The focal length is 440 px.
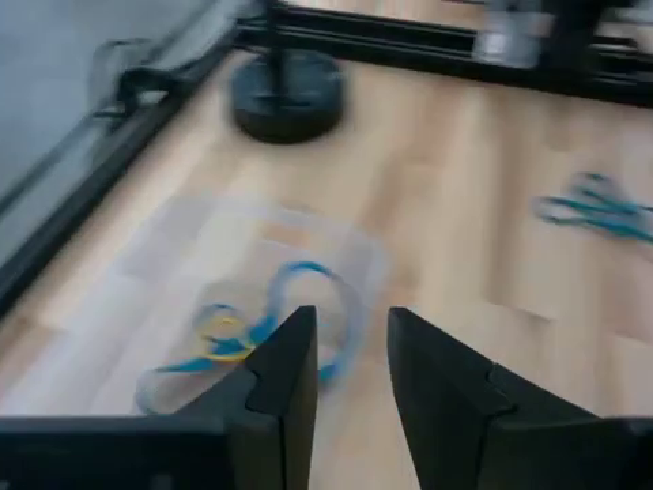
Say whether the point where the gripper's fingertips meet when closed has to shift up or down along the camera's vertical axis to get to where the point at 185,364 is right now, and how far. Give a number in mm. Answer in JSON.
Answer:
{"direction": "down", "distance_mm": 57}

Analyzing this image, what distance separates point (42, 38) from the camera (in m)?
2.27

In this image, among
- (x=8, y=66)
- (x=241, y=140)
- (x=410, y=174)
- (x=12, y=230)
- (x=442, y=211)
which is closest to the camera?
(x=442, y=211)

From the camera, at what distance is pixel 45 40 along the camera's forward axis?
2.26 m

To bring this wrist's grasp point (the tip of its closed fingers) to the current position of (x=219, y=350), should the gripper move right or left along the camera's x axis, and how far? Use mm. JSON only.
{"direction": "left", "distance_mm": 77}

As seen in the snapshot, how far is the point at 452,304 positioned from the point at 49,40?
2.73m

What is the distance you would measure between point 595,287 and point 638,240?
2.58 inches

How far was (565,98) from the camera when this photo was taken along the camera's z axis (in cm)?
46.0

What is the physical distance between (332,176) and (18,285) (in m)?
0.26

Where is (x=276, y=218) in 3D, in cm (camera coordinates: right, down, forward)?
(-4.1, -2.2, 36.1)

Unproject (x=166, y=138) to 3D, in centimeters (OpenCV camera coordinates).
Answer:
(-15.6, -10.4, 42.5)

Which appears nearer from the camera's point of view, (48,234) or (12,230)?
(48,234)

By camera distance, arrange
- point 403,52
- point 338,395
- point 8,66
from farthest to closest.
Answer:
point 8,66
point 403,52
point 338,395

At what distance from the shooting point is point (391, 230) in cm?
35.3

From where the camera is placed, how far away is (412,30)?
0.52m

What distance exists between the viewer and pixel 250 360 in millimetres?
76

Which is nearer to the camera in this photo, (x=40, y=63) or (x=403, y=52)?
(x=403, y=52)

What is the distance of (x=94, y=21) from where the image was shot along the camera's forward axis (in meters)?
2.38

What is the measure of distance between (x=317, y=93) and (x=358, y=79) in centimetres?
7.9

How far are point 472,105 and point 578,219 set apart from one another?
0.16m

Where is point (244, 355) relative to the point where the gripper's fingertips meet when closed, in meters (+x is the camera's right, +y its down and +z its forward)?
(-0.060, 0.051, 0.172)

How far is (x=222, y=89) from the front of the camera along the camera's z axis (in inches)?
18.60

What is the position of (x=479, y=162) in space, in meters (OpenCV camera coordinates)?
(0.138, -0.074, 0.401)

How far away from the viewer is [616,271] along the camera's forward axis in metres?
0.33

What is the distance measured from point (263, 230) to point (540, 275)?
212 millimetres

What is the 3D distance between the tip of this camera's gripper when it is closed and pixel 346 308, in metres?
0.20
